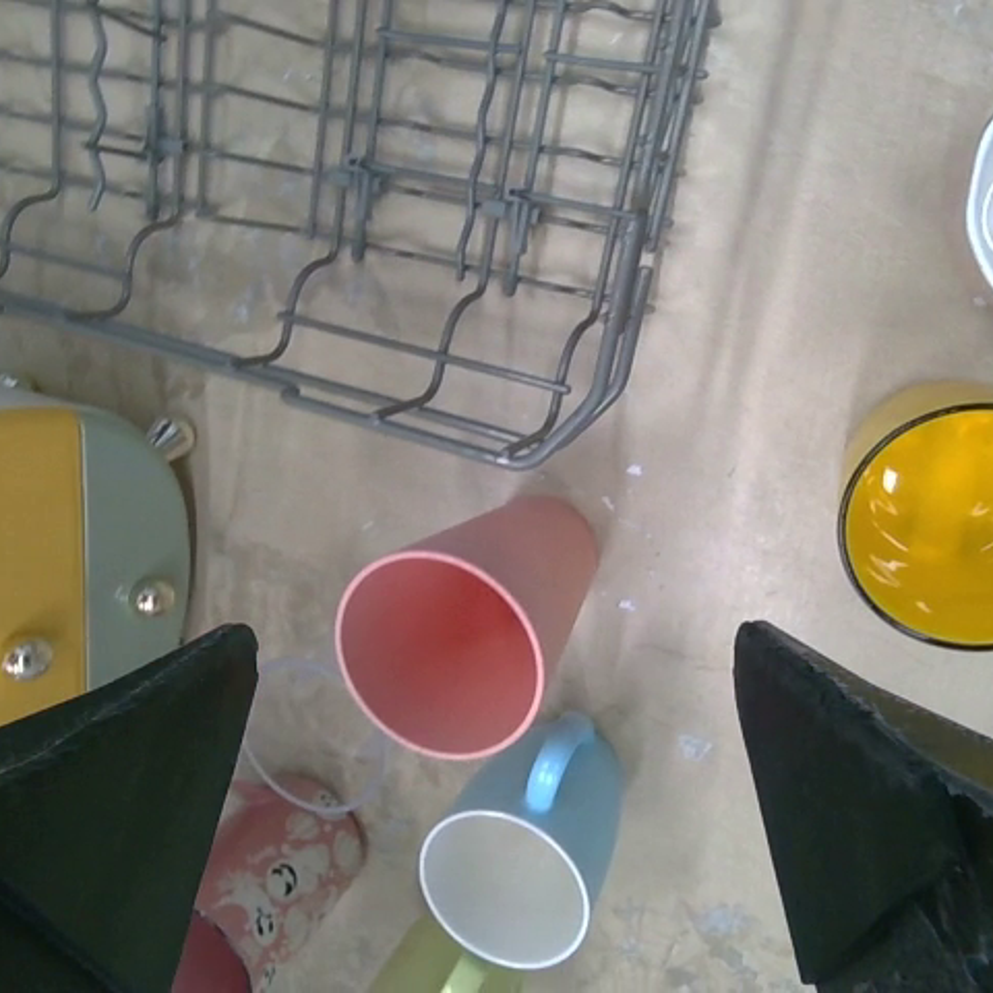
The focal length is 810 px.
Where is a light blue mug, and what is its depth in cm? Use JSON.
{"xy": [516, 859], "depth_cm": 42.2}
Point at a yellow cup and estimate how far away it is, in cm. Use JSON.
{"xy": [979, 505], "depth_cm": 34.2}
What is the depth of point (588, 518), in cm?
41.0
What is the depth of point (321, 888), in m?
0.472
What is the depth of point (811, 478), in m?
0.368
